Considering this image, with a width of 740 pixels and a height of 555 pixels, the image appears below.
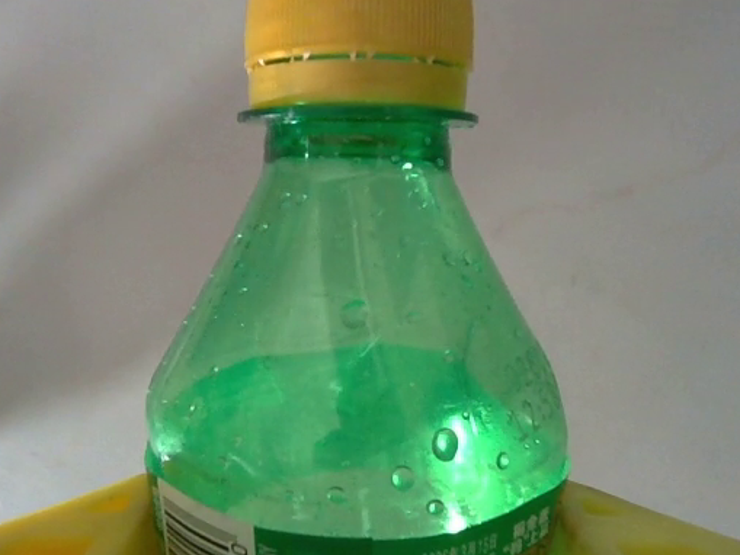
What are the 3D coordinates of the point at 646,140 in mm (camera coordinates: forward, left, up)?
(289, -136, 68)

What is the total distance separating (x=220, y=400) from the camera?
0.07m

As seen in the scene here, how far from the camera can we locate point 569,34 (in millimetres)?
308

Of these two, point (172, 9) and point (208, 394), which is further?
point (172, 9)

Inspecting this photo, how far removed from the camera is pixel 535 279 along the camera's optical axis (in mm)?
286

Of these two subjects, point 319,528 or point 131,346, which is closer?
point 319,528

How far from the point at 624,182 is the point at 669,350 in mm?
84

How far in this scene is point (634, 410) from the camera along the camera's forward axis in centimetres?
26.6

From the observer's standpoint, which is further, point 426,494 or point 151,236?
point 151,236

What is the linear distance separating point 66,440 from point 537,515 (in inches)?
12.67

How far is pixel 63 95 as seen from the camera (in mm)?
363

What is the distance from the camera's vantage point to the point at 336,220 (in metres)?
0.07

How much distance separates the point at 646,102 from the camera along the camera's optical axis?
0.29m

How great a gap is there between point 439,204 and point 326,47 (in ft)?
0.08

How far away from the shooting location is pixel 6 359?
1.094ft

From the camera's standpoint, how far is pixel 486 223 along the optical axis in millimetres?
296

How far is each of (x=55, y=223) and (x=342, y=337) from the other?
1.119 feet

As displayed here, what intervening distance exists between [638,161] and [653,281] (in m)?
0.06

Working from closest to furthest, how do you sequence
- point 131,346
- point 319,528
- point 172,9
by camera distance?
1. point 319,528
2. point 131,346
3. point 172,9

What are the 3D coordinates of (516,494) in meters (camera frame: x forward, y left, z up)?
(0.065, -0.017, -0.025)

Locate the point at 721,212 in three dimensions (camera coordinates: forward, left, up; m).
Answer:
(0.276, -0.166, 0.030)

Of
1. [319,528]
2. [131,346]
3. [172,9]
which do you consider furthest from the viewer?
[172,9]

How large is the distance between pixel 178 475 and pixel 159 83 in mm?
337
